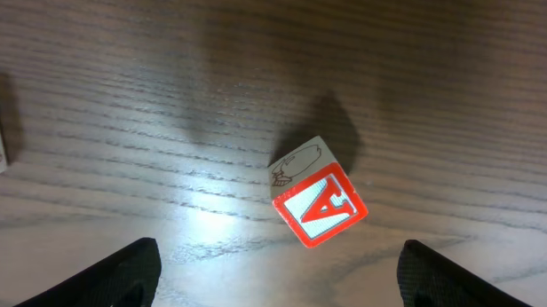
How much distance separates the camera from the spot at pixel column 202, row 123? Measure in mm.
Close to 128 mm.
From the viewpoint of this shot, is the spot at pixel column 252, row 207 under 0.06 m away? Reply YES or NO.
NO
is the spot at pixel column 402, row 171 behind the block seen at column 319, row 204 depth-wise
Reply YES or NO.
YES
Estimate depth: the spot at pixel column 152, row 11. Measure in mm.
About 110 mm.
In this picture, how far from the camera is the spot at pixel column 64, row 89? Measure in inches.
Close to 4.7 in.
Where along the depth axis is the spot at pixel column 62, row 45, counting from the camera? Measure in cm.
The depth is 11.2 cm.
